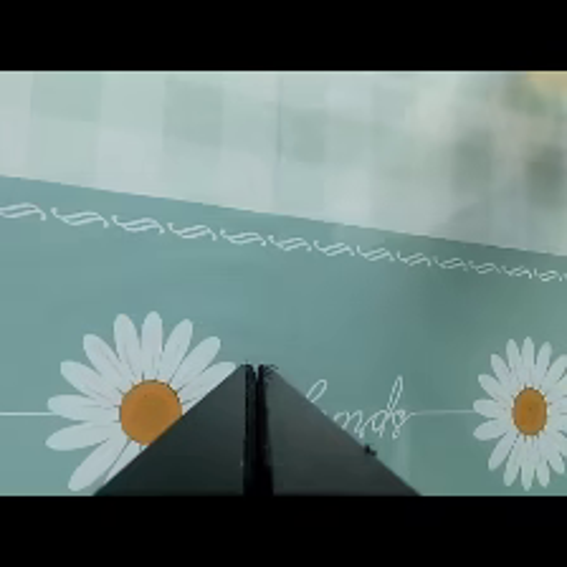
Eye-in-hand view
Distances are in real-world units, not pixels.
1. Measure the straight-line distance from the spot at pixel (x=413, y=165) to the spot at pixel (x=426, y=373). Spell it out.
Sixteen centimetres
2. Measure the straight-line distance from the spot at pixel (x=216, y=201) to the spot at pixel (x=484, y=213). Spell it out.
Twenty-three centimetres
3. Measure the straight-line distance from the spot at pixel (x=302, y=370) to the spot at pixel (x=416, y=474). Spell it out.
Twelve centimetres
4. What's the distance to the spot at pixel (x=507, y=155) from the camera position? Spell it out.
Fifty-one centimetres
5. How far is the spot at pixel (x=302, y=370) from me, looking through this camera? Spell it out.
Forty-one centimetres
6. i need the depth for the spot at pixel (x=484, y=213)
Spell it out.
Forty-nine centimetres
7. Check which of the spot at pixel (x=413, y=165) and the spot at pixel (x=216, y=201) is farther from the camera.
The spot at pixel (x=413, y=165)
